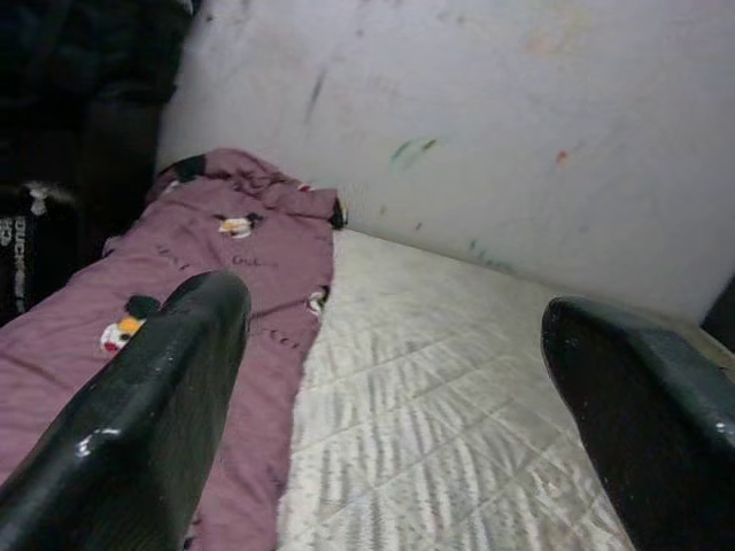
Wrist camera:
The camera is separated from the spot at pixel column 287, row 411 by 63 centimetres.
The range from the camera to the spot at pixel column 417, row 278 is 122 centimetres.
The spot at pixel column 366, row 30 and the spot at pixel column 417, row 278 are 66 centimetres apart.
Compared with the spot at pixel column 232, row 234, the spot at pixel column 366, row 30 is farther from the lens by 17 centimetres.
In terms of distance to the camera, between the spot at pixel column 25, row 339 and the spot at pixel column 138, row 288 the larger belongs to the spot at pixel column 138, row 288.
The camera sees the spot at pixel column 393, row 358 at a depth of 85 centimetres.
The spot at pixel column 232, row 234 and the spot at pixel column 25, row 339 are 48 centimetres apart.
